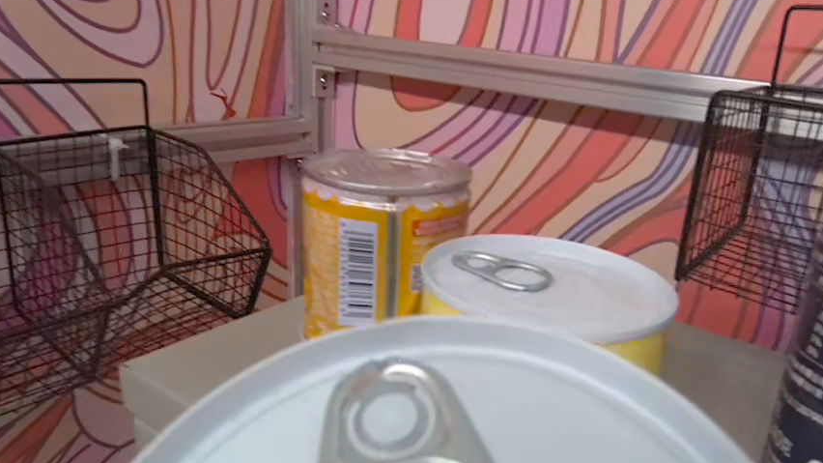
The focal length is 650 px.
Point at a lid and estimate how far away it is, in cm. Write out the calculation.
Position in the image: (577, 288)
Opposite edges: (425, 258), (675, 311)
Apparent size = √((675 - 425)² + (311 - 258)²) = 256 px
True size ≈ 7.5 cm
Depth = focal length · true size / apparent size = 650 · 7.5 / 256 = 19.0 cm
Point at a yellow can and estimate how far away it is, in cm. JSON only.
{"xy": [383, 199], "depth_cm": 22.8}
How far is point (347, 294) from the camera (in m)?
0.240
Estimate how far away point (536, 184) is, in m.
0.585
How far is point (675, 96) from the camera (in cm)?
45.9
